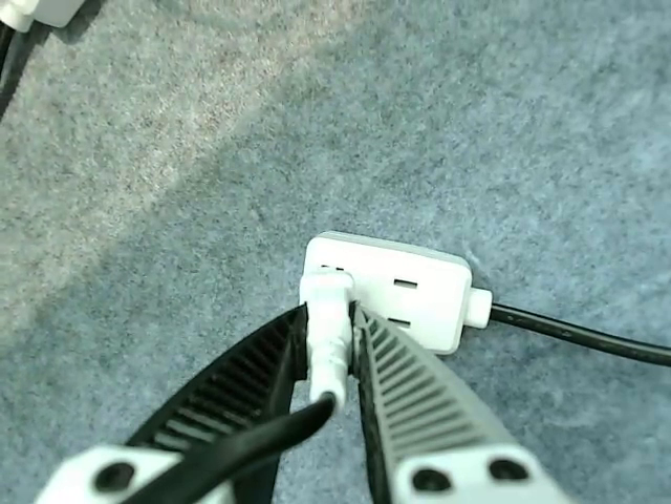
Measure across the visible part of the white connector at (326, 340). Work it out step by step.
True span ≈ 1.2 cm
Edges: (307, 340), (351, 340)
Apparent span = 351 - 307 = 44 px
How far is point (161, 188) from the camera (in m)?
0.203
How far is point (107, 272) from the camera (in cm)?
21.4
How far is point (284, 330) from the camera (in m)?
0.128
